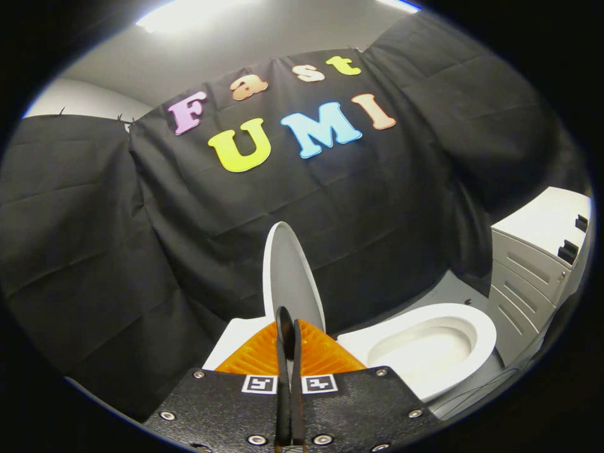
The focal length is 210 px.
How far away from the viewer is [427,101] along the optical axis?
81.9 cm

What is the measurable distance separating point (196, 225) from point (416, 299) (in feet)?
4.521

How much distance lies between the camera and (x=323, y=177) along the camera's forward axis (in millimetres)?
977

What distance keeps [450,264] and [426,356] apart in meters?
1.098

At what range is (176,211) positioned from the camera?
909 millimetres

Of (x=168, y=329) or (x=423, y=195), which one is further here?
(x=423, y=195)

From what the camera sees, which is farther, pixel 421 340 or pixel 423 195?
pixel 423 195

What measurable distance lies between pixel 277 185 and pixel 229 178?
0.785ft

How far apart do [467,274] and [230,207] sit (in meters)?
1.542

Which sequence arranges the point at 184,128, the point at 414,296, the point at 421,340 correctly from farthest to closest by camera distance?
1. the point at 414,296
2. the point at 184,128
3. the point at 421,340

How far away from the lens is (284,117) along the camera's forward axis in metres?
0.951

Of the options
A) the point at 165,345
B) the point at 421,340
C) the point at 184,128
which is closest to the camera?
the point at 421,340

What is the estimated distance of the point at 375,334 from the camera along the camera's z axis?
46.4 centimetres

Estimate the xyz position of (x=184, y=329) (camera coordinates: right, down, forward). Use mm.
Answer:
(-560, 556, 745)

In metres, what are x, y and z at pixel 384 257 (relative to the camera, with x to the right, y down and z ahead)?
(0.443, 0.188, 1.038)

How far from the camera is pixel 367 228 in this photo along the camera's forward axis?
1013 mm

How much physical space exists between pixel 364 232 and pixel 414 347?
71.7 centimetres

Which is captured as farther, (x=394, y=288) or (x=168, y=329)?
(x=394, y=288)

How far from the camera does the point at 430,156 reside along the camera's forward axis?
3.272ft

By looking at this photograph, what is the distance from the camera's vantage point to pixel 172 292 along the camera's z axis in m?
0.811

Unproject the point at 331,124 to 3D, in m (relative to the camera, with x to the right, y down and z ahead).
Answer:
(0.158, -0.621, 0.968)

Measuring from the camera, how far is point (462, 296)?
0.902 metres

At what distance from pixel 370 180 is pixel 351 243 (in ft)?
1.256
